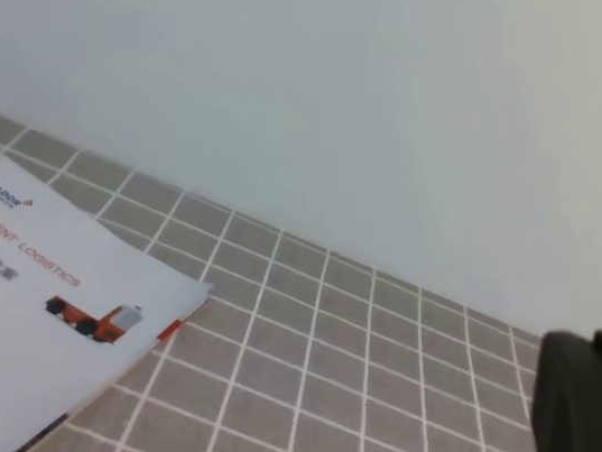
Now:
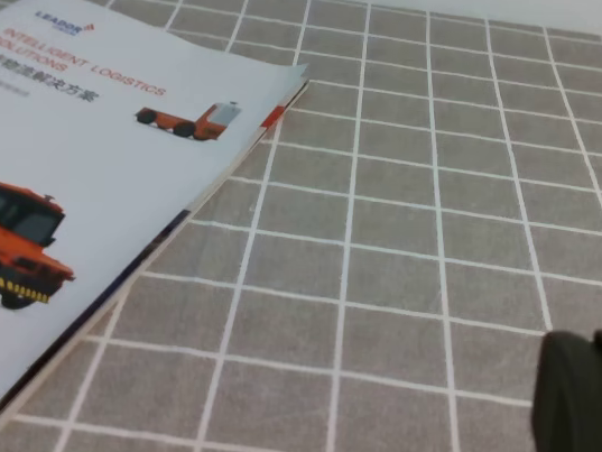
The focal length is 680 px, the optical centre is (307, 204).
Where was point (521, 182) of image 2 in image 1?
[366, 440]
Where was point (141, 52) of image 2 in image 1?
[69, 237]
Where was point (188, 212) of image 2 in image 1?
[67, 416]
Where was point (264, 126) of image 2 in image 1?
[159, 338]
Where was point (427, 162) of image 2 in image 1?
[292, 402]
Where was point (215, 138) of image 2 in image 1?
[112, 342]
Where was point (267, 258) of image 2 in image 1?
out of view
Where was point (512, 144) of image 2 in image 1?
[368, 399]
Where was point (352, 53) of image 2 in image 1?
[255, 276]
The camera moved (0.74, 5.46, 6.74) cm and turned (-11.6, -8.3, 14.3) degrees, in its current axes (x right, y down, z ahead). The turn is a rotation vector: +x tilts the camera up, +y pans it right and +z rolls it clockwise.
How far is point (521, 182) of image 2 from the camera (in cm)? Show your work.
In image 1: (366, 440)
Lens distortion: small
Without the rotation = (366, 440) rotated by (11.6, 8.3, -14.3) degrees = (501, 266)
Parallax in y = 266 - 182 = 84 px
Pixels from centre = 266 - 204 = 62 px
Depth = (focal length · move down - pixels from centre · move ahead) / parallax = (680 · 5.46 - 62 · 6.74) / 84 = (3712.8 - 417.88) / 84 = 3294.92 / 84 = 39.2 cm
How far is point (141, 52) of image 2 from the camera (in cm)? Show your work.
In image 1: (69, 237)
Lens distortion: small
Without the rotation = (69, 237) rotated by (11.6, 8.3, -14.3) degrees = (172, 145)
Parallax in y = 145 - 52 = 93 px
Pixels from centre = 145 - 204 = -59 px
Depth = (focal length · move down - pixels from centre · move ahead) / parallax = (680 · 5.46 - (-59) · 6.74) / 93 = (3712.8 - (-397.66)) / 93 = 4110.46 / 93 = 44.2 cm
